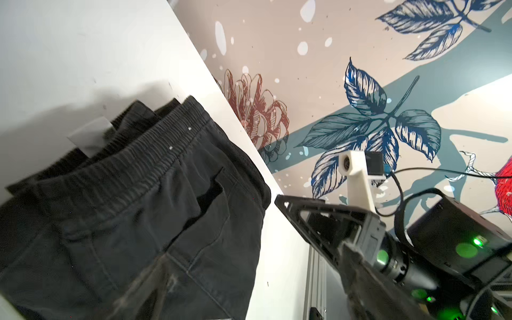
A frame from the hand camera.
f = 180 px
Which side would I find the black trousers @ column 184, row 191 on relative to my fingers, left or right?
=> Left.
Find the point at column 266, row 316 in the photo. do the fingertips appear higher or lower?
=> Higher.
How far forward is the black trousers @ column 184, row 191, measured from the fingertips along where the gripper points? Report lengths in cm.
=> Approximately 10.8cm.
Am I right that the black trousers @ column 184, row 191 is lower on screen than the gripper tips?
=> No.
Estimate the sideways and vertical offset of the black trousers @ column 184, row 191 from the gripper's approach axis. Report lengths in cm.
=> 8.3cm to the left / 4.2cm down.
